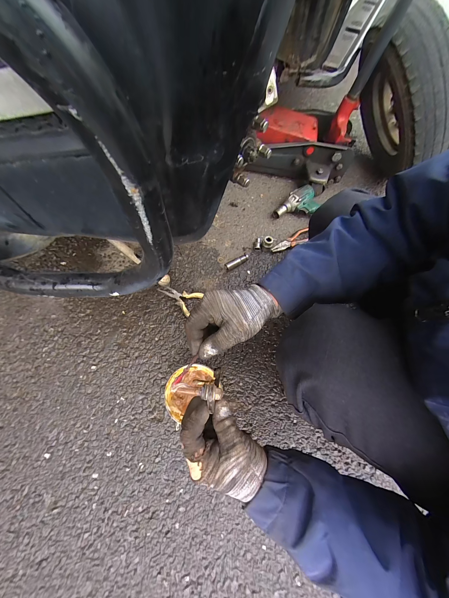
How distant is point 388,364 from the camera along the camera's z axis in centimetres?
20.8

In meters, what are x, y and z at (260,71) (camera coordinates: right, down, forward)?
(0.025, -0.158, 0.148)

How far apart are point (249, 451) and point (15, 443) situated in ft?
1.901

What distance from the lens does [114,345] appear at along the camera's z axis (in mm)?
576

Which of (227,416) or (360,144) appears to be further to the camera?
(360,144)

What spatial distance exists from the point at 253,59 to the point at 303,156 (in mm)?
775

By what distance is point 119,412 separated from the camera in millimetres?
517

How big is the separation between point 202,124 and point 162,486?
2.080ft

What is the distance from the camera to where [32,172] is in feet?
0.566

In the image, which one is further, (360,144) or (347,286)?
(360,144)

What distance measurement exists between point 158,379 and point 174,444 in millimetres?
150

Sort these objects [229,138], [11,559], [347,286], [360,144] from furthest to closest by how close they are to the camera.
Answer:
[360,144], [11,559], [347,286], [229,138]

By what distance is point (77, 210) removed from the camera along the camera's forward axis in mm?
206

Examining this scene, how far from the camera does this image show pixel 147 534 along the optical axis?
0.439 m

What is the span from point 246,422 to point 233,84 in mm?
591

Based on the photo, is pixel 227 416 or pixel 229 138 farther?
pixel 227 416

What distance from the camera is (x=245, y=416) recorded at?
1.746 feet

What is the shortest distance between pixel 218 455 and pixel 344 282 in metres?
0.264

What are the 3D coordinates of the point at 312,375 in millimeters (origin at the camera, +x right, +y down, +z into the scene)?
(90, 78, 219)

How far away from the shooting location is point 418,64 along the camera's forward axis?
0.523 meters

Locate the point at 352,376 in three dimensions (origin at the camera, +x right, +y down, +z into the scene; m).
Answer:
(0.123, 0.074, 0.206)

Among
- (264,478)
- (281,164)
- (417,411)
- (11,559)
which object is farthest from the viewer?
(281,164)

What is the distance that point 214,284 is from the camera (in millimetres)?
666
